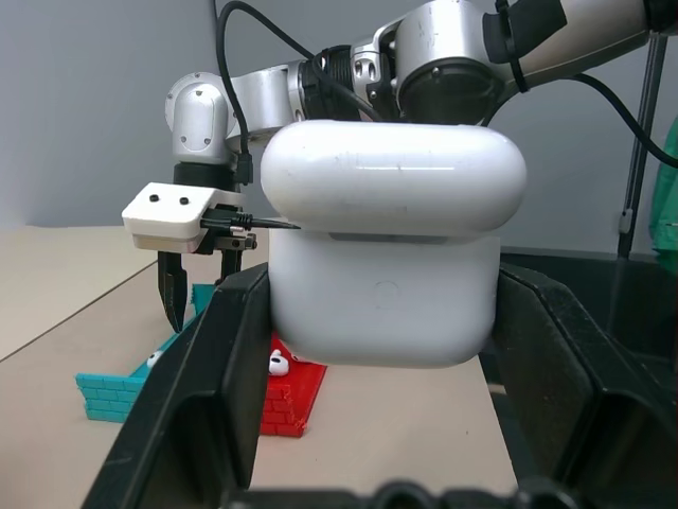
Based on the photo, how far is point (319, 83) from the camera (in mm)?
299

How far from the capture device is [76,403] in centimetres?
28.5

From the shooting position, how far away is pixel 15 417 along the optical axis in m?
0.275

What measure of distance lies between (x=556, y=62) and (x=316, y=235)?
25.8 centimetres

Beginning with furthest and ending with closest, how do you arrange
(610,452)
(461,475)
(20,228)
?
(20,228) > (461,475) > (610,452)

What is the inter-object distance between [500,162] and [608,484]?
0.173ft

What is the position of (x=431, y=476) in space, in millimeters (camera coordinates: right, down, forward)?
(47, 112, 209)

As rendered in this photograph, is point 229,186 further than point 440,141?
Yes

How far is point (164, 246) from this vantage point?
10.24 inches

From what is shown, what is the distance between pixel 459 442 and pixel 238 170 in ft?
0.795

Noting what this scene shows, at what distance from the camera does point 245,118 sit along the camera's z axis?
0.309 metres

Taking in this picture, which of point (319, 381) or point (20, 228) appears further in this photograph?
point (20, 228)

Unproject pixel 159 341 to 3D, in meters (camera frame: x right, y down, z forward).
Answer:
(-0.157, 0.075, 0.362)

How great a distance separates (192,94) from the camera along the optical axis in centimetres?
30.7

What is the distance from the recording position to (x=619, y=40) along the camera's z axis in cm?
25.1

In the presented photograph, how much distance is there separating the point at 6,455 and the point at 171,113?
0.249 metres

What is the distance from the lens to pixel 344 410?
262mm

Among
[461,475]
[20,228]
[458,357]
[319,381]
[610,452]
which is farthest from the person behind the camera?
[20,228]

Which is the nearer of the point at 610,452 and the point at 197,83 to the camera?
the point at 610,452

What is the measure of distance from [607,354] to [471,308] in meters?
0.027

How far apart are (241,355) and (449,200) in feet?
0.142

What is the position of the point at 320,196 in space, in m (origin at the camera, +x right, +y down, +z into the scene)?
(-0.003, -0.010, 0.072)

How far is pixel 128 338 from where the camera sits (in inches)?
14.68
